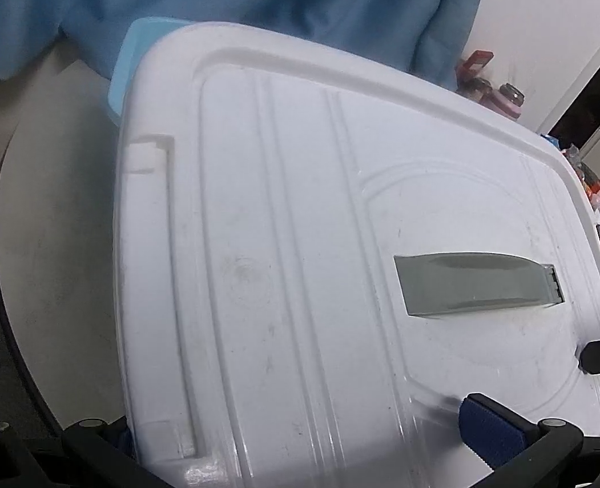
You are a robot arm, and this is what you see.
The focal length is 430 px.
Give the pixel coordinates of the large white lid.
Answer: column 309, row 242
